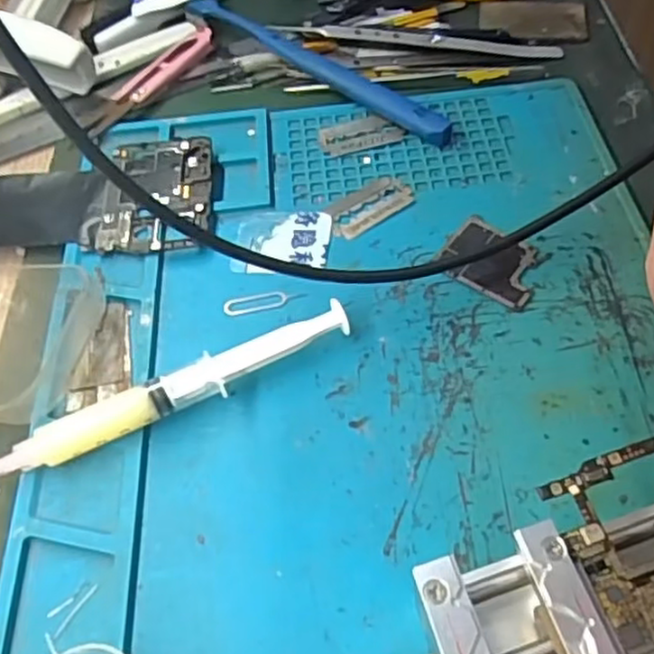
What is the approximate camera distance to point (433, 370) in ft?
0.84

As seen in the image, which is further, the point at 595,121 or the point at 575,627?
the point at 595,121

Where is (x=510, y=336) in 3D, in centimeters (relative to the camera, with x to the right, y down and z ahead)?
(7.2, 0.3, 26.2)

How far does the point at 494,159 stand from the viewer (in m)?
0.32

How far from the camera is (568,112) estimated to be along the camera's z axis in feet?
1.09

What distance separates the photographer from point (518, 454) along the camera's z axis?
0.23 m

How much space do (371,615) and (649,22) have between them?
90.3cm

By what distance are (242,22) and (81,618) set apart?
301mm

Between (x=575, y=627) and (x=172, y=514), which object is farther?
(x=172, y=514)

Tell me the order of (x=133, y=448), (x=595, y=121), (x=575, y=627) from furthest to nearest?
(x=595, y=121), (x=133, y=448), (x=575, y=627)

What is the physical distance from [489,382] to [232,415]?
0.310 feet

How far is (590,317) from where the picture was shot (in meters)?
0.26

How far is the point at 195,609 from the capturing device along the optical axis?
0.716 feet

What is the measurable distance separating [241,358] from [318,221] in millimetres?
81

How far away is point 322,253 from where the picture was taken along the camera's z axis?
29.6 centimetres

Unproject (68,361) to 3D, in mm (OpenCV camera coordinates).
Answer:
(-90, 12, 259)

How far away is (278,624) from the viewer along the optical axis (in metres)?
0.21

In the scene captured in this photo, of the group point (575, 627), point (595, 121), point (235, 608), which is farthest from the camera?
point (595, 121)

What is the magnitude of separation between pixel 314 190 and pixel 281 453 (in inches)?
5.16

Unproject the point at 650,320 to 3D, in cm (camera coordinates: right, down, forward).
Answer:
(12.6, -0.3, 25.7)

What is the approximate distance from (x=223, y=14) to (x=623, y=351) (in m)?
0.28

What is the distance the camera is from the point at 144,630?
0.713 feet

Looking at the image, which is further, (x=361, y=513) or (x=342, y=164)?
(x=342, y=164)
